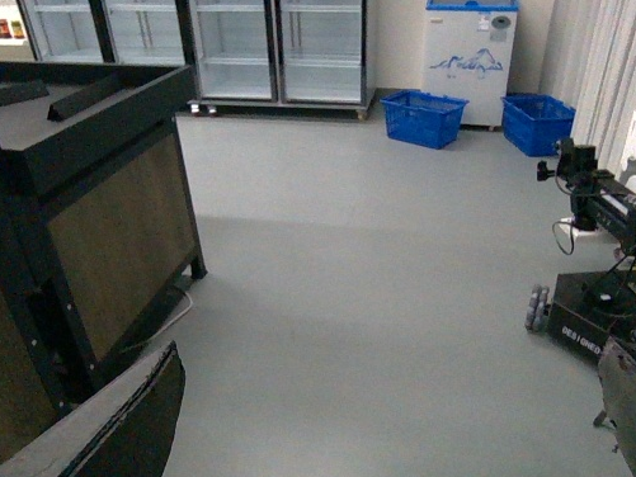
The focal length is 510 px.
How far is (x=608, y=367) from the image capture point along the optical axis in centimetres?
9.2

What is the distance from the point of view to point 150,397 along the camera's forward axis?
0.09 m

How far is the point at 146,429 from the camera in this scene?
8.4 cm

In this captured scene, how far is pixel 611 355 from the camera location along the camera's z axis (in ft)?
0.31

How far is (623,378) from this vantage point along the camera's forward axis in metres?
0.09

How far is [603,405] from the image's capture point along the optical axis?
0.09m
